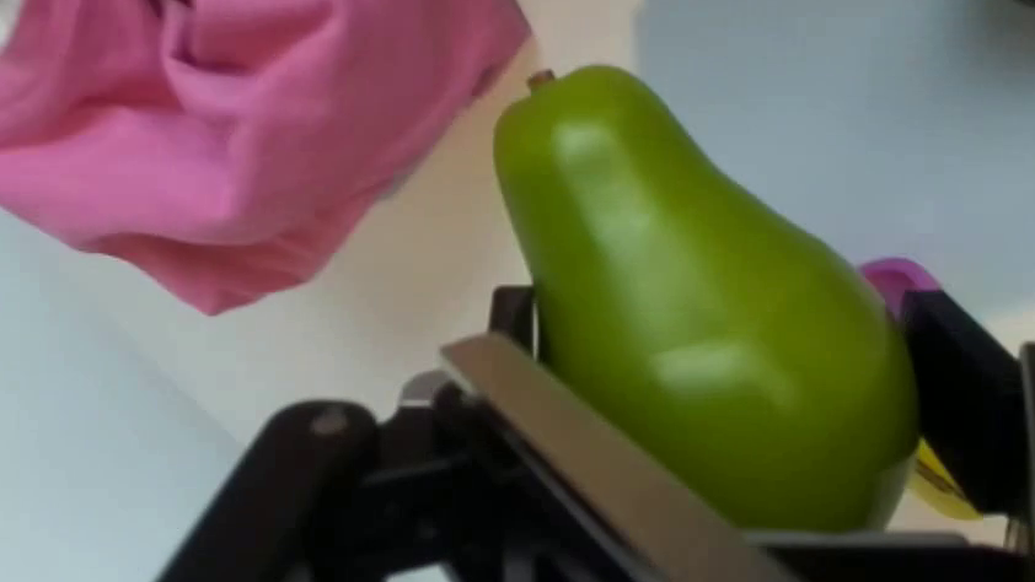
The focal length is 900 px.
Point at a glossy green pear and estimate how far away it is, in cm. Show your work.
Pixel: (648, 228)
Edge pixels: (494, 136), (900, 491)
Apparent size = √((900 - 494)² + (491 - 136)²) = 539 px
True size ≈ 8.9 cm
Distance from the camera = focal length · true size / apparent size = 900 · 8.9 / 539 = 14.9 cm
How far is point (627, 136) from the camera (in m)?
0.151
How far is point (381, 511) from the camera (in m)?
0.109
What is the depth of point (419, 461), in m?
0.111
